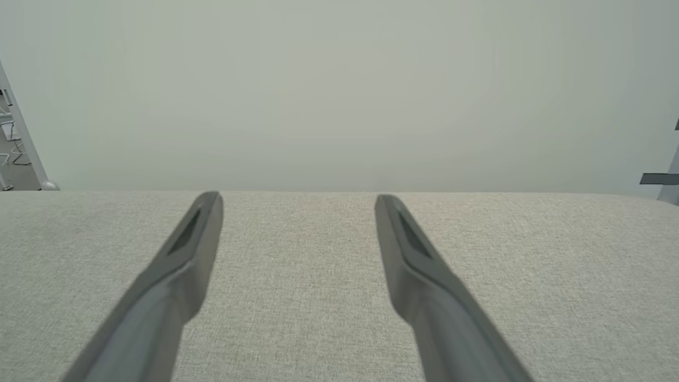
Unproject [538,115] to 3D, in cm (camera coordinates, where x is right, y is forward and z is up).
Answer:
(29.8, 62.0, 11.5)

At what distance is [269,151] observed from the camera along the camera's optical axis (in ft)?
2.264

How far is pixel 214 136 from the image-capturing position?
0.685m

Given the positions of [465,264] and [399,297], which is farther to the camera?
[465,264]

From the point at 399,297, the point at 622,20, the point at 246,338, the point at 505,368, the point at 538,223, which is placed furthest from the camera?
the point at 622,20

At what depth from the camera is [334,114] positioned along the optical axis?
0.645m

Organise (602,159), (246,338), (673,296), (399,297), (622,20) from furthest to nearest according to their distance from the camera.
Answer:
(602,159) > (622,20) > (673,296) > (246,338) > (399,297)

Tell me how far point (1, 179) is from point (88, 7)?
44.61 inches

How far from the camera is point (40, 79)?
0.660 metres

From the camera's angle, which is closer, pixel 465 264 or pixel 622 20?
pixel 465 264

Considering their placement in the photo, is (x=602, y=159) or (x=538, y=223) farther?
(x=602, y=159)

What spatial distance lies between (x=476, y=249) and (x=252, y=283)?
0.204 m

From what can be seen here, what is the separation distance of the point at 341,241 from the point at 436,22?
36.7 cm

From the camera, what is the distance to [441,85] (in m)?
0.607

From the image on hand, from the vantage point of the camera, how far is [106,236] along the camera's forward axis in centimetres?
38.3

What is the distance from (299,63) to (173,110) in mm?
252

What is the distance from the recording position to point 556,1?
0.537 metres

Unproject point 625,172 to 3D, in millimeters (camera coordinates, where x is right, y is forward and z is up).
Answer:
(444, 658, 31)

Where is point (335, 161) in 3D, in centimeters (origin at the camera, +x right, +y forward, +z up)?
(-0.8, 68.8, 5.3)

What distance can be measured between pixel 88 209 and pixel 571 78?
0.684m

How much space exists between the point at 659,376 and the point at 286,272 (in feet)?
0.844

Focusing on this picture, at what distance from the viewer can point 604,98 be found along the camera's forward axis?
1.969ft

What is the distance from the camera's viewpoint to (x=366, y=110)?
636mm
